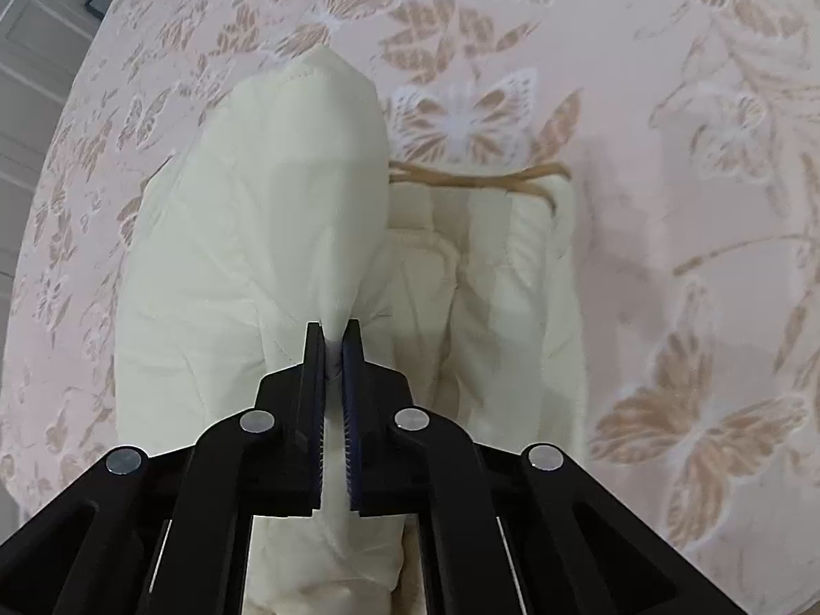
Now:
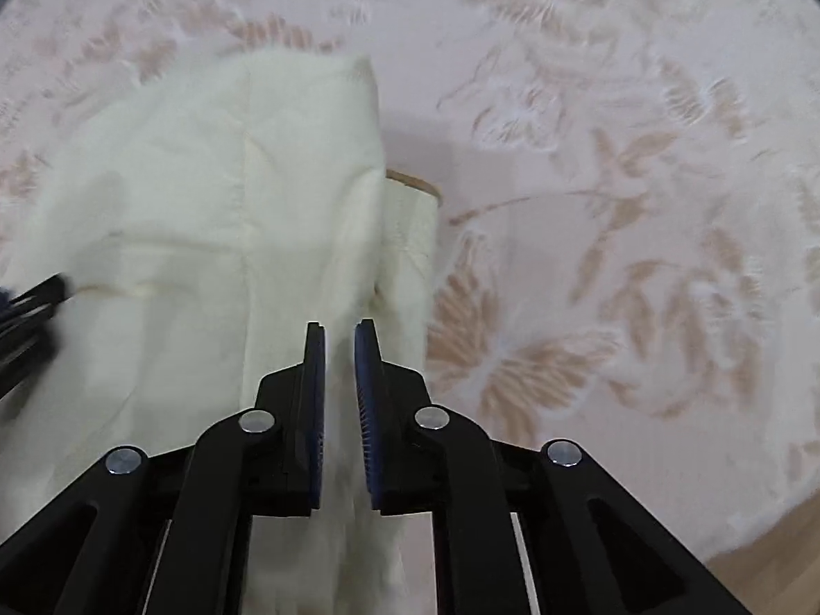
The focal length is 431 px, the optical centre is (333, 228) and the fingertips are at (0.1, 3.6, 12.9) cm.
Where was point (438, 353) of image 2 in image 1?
[655, 420]
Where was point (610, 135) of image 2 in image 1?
[817, 161]
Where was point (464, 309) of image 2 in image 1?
[681, 372]
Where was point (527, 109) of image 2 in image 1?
[740, 126]
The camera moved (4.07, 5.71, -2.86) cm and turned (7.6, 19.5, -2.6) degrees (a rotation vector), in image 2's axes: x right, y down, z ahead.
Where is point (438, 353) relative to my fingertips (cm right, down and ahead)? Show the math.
Match in image 1: (655, 420)
Lens distortion: too large to triangulate
Depth ≈ 20.3 cm
Right of the camera ≈ 5.2 cm
Down from the camera ≈ 6.2 cm
Offset = (right, down, depth) - fingertips = (5.2, 6.2, 20.3) - (0.1, 3.6, 12.9) = (5.1, 2.6, 7.4) cm
Between the fingers? no
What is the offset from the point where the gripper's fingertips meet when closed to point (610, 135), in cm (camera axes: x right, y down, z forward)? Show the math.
Match in image 1: (817, 161)
Lens distortion: large, but it mostly cancels out here
Without the rotation = (817, 161) rotated by (-7.6, -19.5, 2.6) degrees = (569, 242)
Shift in y = 242 - 135 = 107 px
Pixels from centre = 242 - 228 = 14 px
Depth = (focal length × move down - pixels from centre × move ahead) / shift = (431 × 5.71 - 14 × (-2.86)) / 107 = (2461.01 - (-40.04)) / 107 = 2501.05 / 107 = 23.4 cm
Right of the camera ≈ 18.1 cm
Down from the camera ≈ -6.1 cm
Offset = (right, down, depth) - fingertips = (18.1, -6.1, 23.4) - (0.1, 3.6, 12.9) = (18.0, -9.7, 10.5) cm
Between the fingers? no
